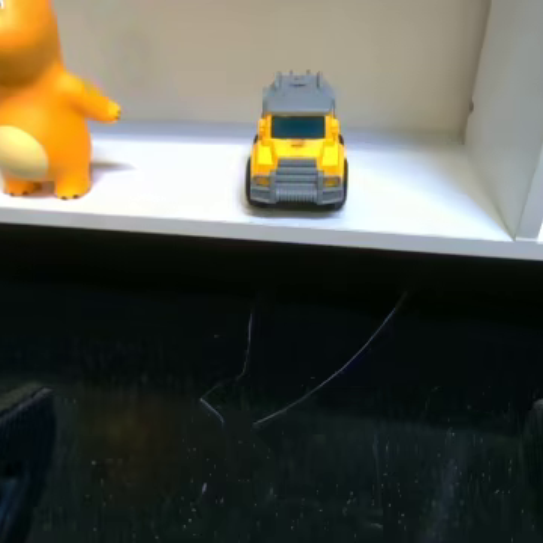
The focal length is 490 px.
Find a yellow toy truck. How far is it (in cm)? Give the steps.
Position in the image: (296, 174)
Edge pixels: (255, 138), (343, 141)
Apparent span = √((343 − 255)² + (141 − 138)²) = 88 px
Physical span ≈ 5.2 cm
Depth = focal length × physical span ÷ apparent span = 490 × 5.2 ÷ 88 = 29.0 cm
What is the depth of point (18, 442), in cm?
8.5
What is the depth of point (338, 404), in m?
0.296
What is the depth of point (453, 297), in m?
0.382
